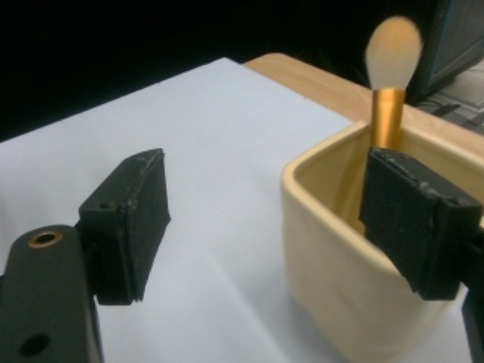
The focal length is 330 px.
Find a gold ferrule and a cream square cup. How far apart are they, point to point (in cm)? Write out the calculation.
Gold ferrule: at (387, 105), depth ≈ 17.3 cm
Cream square cup: at (374, 319), depth ≈ 14.4 cm
Difference across the image ≈ 10.3 cm
Depth difference = 17.3 − 14.4 = 2.9 cm
Distance = √(difference across the image² + depth difference²) = √(10.3² + 2.9²) = 10.7 cm
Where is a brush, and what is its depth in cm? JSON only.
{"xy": [394, 47], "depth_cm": 16.7}
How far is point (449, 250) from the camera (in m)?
0.08
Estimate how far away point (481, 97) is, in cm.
157.5
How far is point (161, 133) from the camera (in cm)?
41.0
